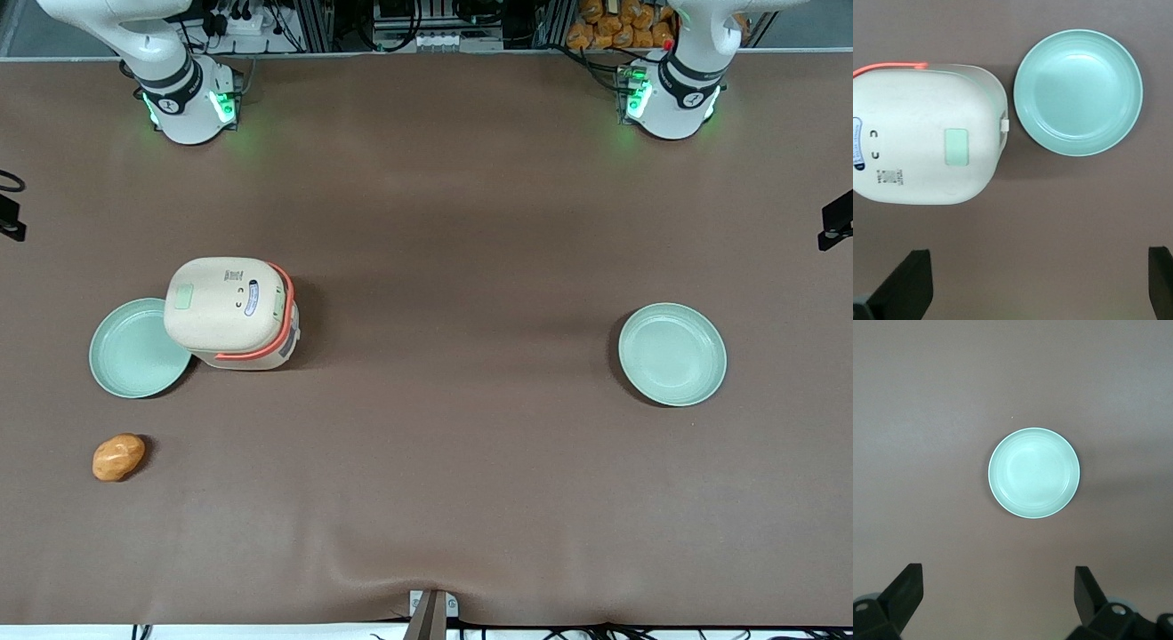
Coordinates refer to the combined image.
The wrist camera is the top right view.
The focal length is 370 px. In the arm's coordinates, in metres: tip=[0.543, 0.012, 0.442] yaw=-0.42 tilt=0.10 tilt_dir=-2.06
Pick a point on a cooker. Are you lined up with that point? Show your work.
Cooker: at (921, 132)
Spot straight below the gripper: (1063, 89)
Gap right in the image ≈ -0.156 m
Gap up in the image ≈ -0.017 m
Image right, in the arm's axes = (cos(yaw), sin(yaw)) = (cos(-0.42), sin(-0.42)) = (0.913, -0.408)
Image up, in the arm's axes = (-sin(yaw), cos(yaw)) = (0.408, 0.913)
Move = gap right × image right + gap up × image up = -0.156 × (0.913, -0.408) + (-0.017) × (0.408, 0.913) = (-0.149, 0.048) m
New position = tip + move = (0.543, 0.012) + (-0.149, 0.048) = (0.394, 0.060) m
Distance to move = √((-0.149)² + 0.048²) = 0.157 m
Lined up (within 0.02 m)? 0.157 ≥ 0.02, so no
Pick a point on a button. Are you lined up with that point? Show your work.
Button: at (956, 146)
Spot straight below the gripper: (1063, 89)
Gap right in the image ≈ -0.118 m
Gap up in the image ≈ -0.035 m
Image right, in the arm's axes = (cos(yaw), sin(yaw)) = (cos(-0.42), sin(-0.42)) = (0.913, -0.408)
Image up, in the arm's axes = (-sin(yaw), cos(yaw)) = (0.408, 0.913)
Move = gap right × image right + gap up × image up = -0.118 × (0.913, -0.408) + (-0.035) × (0.408, 0.913) = (-0.122, 0.016) m
New position = tip + move = (0.543, 0.012) + (-0.122, 0.016) = (0.421, 0.028) m
Distance to move = √((-0.122)² + 0.016²) = 0.123 m
Lined up (within 0.02 m)? 0.123 ≥ 0.02, so no
